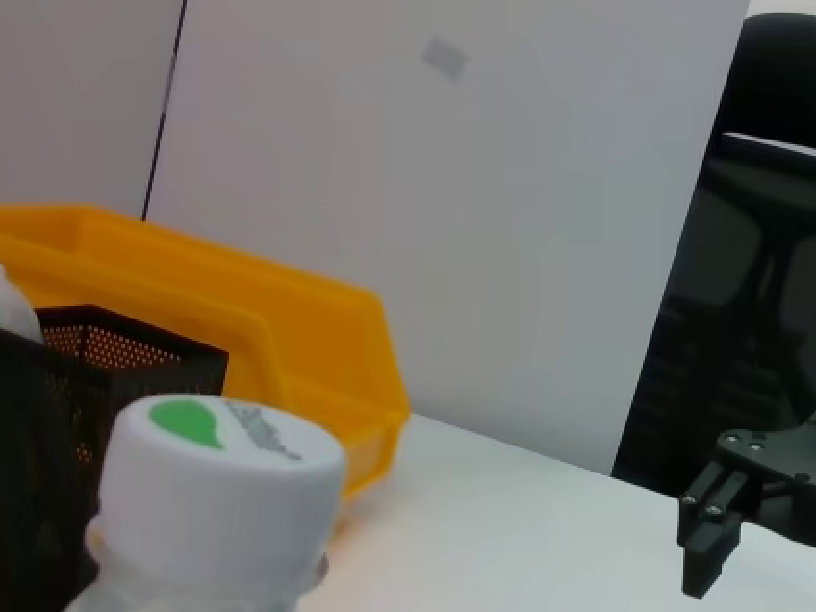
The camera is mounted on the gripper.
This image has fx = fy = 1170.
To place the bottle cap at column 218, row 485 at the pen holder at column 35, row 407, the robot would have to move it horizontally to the left in the image.
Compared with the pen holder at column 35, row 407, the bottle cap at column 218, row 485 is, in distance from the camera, closer.
